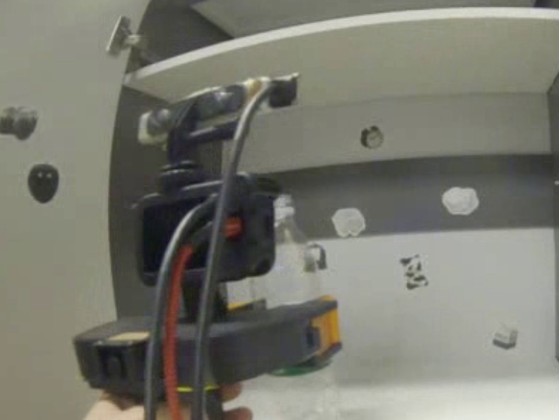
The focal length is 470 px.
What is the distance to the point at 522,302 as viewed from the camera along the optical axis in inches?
21.93

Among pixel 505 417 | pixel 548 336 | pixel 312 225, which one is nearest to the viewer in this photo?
pixel 505 417

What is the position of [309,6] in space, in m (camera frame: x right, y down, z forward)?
(0.004, -0.376, 0.681)

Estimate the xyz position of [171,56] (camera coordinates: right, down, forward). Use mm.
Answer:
(-176, -249, 602)

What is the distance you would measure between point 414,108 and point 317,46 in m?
0.23

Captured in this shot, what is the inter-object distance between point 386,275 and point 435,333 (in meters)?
0.12

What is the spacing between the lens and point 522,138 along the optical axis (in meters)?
0.59

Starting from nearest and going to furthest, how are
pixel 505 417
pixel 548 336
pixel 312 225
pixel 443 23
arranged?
1. pixel 505 417
2. pixel 443 23
3. pixel 548 336
4. pixel 312 225

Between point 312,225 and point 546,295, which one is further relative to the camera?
point 312,225

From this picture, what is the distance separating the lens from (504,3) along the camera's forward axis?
2.060ft

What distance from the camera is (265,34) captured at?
477 mm

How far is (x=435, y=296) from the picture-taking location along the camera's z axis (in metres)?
0.61

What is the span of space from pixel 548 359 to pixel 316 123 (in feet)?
1.76

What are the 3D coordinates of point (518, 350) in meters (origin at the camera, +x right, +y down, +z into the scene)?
(0.336, 0.225, 0.550)

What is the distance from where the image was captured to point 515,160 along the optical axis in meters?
0.59

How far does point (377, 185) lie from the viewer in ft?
2.17

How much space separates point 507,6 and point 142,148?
0.59 meters

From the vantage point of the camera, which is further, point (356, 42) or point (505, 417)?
point (356, 42)

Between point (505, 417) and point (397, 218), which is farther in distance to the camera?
point (397, 218)

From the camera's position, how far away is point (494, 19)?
0.40m

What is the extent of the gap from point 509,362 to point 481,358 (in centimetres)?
4.4

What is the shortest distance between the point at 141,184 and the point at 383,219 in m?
0.35

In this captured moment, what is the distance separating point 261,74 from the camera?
0.57 meters
